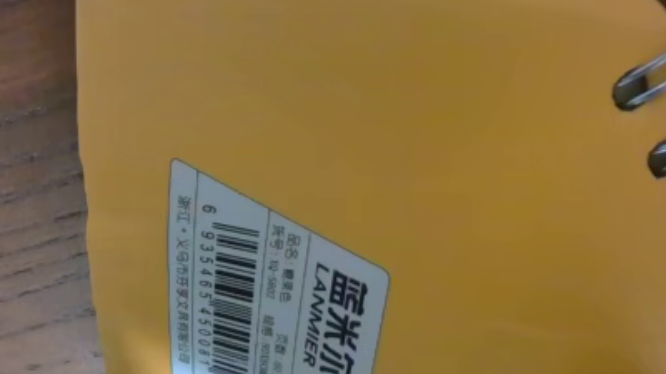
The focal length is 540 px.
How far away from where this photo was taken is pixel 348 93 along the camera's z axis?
62 millimetres

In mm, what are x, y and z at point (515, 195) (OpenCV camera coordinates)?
(21, 1, 62)

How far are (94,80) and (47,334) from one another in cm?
5.1

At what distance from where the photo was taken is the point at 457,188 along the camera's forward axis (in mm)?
62

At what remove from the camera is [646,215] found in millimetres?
63

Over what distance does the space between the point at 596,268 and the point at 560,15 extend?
3.0 cm

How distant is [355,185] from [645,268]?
0.037 metres

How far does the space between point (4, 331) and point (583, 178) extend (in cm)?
9.4

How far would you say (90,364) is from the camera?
0.311 ft

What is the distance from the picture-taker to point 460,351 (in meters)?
0.068

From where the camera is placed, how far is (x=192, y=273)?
69 mm

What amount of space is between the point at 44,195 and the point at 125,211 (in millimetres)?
21

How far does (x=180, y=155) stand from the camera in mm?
66

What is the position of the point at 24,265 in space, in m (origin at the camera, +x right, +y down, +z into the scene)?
(-0.049, 0.013, 0.087)

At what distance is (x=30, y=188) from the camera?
0.268ft

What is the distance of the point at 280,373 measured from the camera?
7.1cm

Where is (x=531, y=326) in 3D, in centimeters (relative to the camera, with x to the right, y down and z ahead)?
(2.5, 1.8, 6.6)
